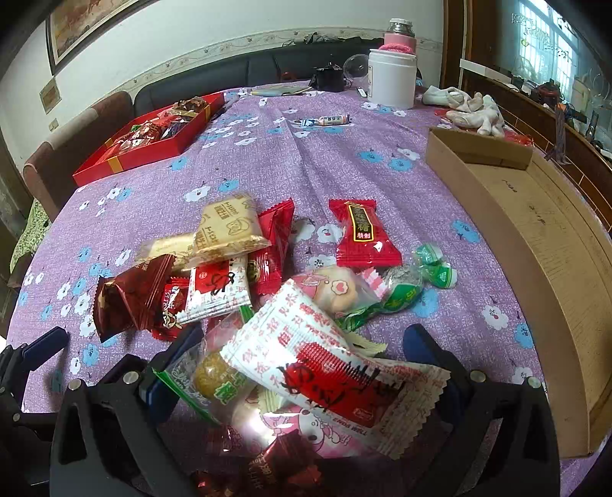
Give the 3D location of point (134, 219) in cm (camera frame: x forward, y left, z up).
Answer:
(19.2, 17.4, 3.8)

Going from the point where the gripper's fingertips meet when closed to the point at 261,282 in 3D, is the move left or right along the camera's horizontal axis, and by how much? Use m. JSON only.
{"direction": "left", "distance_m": 0.023}

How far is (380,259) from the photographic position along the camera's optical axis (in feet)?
0.393

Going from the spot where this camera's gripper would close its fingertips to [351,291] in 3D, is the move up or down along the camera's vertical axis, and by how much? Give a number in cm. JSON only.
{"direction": "up", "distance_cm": 2.0}

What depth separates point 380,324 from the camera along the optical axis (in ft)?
0.384

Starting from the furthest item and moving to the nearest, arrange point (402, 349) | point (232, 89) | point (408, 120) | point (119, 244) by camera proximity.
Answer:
point (232, 89) > point (408, 120) > point (119, 244) > point (402, 349)

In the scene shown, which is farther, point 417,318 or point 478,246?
point 478,246

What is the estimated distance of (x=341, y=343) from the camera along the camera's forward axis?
0.234 ft

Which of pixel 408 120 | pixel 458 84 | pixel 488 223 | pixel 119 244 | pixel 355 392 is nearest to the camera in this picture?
pixel 355 392

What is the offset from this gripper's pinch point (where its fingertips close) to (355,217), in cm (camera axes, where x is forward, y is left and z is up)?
(0.9, -3.0, 6.0)

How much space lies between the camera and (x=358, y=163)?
0.686ft

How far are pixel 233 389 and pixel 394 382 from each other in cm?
5.9

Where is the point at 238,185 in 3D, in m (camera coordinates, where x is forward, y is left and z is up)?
(0.203, 0.061, 0.065)

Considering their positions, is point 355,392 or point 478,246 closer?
point 355,392

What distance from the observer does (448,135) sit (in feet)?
0.610

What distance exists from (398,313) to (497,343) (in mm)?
68

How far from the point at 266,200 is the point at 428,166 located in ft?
0.536

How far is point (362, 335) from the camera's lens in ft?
0.374

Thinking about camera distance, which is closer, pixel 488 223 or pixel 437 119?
pixel 488 223

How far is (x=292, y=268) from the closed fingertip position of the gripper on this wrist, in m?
0.033

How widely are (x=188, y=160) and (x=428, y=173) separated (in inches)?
10.70

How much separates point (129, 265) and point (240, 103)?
1.306 feet

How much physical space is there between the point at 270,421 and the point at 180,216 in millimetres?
178

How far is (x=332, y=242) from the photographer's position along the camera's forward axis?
0.505 feet

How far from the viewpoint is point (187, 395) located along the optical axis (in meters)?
0.069

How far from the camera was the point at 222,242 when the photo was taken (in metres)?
0.117

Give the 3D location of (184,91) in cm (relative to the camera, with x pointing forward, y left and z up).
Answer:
(103.4, 73.6, 101.2)
